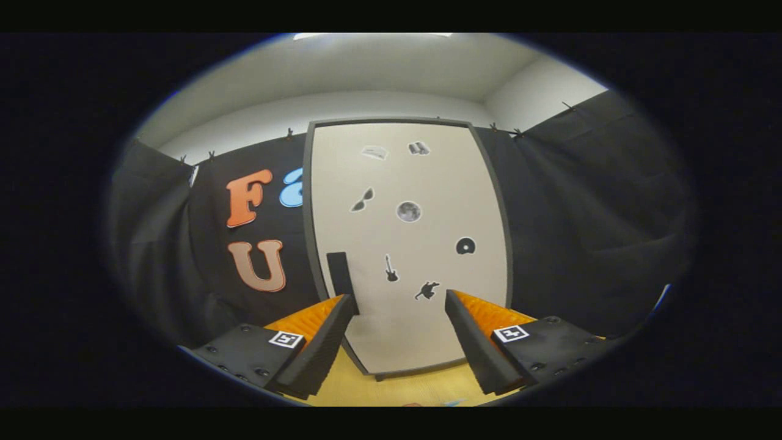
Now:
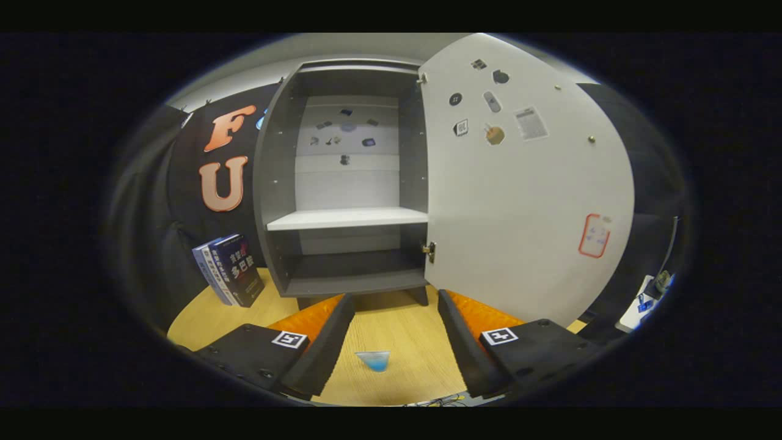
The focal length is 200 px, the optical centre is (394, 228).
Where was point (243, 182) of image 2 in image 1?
[284, 267]
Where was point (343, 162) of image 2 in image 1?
hidden
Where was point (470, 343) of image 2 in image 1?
on the gripper
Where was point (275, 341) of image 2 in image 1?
on the gripper
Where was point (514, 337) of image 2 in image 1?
on the gripper
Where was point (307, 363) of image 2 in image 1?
on the gripper
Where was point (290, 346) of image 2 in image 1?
on the gripper
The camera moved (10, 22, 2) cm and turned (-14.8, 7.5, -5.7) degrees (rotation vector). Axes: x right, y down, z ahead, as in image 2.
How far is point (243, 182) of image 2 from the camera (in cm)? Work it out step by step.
In image 1: (284, 267)
Lens distortion: too large to triangulate
Depth by eye: about 71.0 cm
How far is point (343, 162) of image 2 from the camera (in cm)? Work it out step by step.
In image 1: hidden, so can't triangulate
Depth by eye: about 66.1 cm
